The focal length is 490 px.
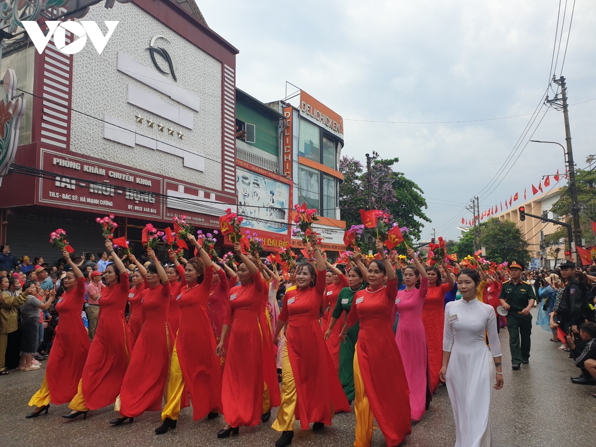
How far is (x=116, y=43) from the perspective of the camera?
16.2 meters

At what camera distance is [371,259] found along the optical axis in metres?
8.54

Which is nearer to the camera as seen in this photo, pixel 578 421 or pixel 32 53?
pixel 578 421

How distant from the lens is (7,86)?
11.6m

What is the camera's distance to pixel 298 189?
1104 inches

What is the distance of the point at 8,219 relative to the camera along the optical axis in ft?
44.9

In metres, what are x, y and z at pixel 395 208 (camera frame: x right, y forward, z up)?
(7.82, 39.09, 1.17)

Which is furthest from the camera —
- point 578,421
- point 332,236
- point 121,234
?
point 332,236

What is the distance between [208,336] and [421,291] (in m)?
2.51

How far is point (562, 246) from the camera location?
5772cm

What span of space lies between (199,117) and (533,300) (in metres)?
15.1

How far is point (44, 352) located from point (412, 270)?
28.5 ft

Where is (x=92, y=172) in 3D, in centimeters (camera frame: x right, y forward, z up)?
(-618, 1468, 153)

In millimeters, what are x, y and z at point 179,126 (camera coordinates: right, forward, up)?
(-4586, 18891, 3759)

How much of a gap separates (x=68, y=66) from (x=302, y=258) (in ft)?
42.8

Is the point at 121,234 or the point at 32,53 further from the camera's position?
the point at 121,234

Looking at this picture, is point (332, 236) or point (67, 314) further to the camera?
point (332, 236)

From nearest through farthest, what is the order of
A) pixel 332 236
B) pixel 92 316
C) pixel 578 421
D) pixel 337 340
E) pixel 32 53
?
1. pixel 578 421
2. pixel 337 340
3. pixel 92 316
4. pixel 32 53
5. pixel 332 236

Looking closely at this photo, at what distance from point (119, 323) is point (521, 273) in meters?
7.06

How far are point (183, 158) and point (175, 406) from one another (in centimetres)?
1473

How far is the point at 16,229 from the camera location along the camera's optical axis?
14.0 meters

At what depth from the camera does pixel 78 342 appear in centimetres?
605

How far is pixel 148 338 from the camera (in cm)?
564
